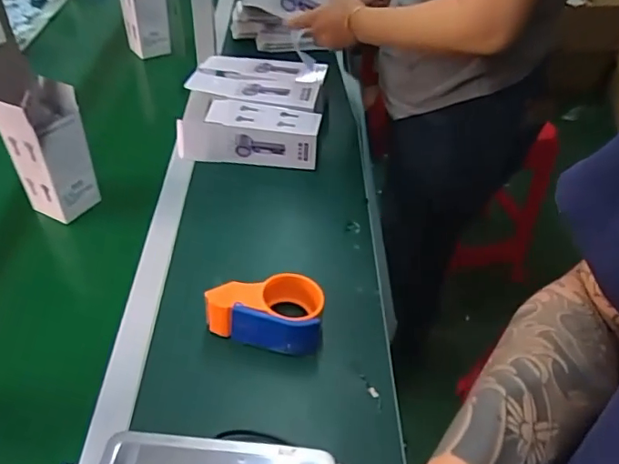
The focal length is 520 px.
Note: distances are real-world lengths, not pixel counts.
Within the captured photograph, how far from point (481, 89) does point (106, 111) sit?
0.855 meters

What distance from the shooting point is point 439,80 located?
80.8 cm

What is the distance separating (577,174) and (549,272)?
1.340 m

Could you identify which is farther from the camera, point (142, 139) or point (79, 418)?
point (142, 139)

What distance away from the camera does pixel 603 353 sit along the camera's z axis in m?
0.325

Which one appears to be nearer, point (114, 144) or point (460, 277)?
point (114, 144)

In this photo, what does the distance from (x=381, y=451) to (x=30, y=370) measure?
71.5 cm

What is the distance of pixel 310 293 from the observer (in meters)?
0.661

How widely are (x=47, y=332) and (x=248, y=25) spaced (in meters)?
0.770

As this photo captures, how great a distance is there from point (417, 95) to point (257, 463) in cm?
63.2

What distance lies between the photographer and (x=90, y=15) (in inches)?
54.83

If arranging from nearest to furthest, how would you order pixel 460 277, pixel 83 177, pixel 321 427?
pixel 321 427
pixel 83 177
pixel 460 277

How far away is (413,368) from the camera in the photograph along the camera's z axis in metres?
1.558

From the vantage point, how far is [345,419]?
609 millimetres

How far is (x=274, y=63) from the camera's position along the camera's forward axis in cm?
99.9

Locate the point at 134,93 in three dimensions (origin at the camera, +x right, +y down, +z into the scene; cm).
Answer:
(-40.4, -32.0, 120.1)

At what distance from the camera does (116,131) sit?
1.243 metres

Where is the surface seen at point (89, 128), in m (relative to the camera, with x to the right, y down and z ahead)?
(-0.521, -0.245, 1.234)

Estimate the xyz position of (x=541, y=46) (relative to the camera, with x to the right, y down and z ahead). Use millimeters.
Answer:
(349, -279, 784)

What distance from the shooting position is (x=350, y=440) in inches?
23.57

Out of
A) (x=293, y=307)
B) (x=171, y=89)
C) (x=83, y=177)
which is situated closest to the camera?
(x=293, y=307)

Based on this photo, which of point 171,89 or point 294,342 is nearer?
point 294,342

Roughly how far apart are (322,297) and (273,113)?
0.378 meters
